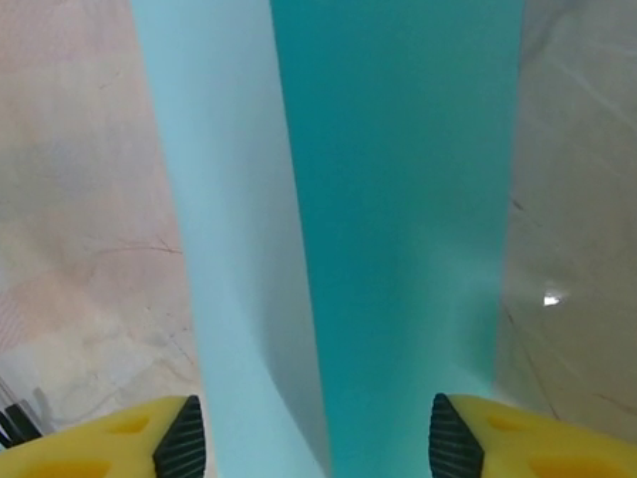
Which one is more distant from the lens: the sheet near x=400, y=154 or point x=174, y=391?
point x=174, y=391
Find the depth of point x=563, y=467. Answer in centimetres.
7
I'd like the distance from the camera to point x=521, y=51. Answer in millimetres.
75
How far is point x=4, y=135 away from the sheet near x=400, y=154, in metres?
0.23
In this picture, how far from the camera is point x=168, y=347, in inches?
8
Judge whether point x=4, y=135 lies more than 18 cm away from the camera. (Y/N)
Y
